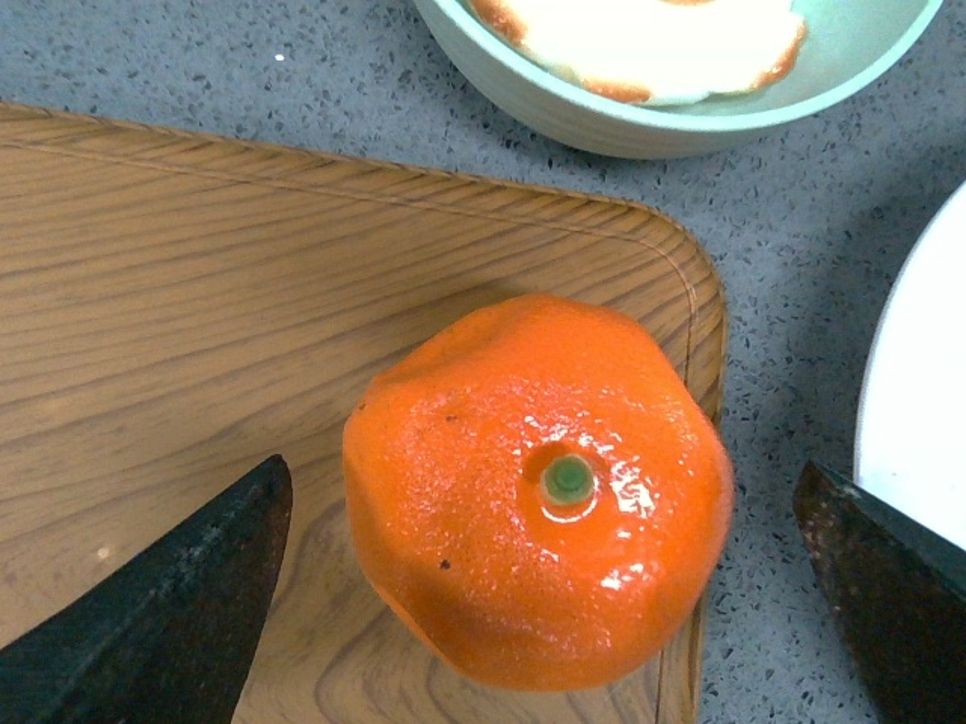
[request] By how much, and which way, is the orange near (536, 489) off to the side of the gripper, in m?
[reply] Left by 0.002 meters
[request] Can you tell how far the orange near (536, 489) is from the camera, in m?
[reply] Approximately 0.093 meters
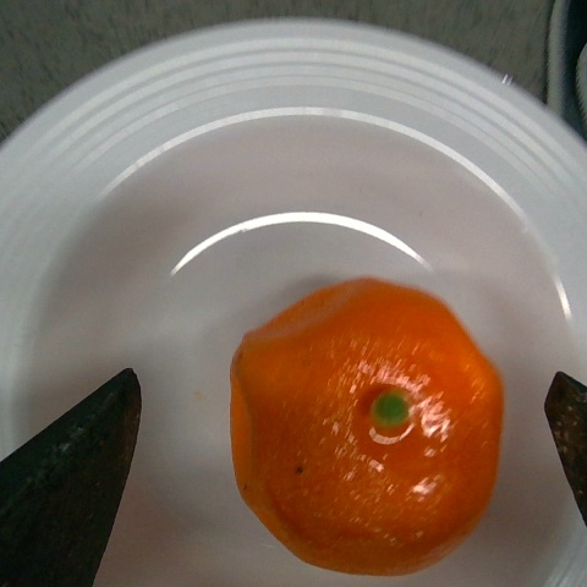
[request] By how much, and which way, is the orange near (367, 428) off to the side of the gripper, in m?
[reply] Right by 0.005 meters
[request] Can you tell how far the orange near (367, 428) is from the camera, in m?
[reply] Approximately 0.100 meters
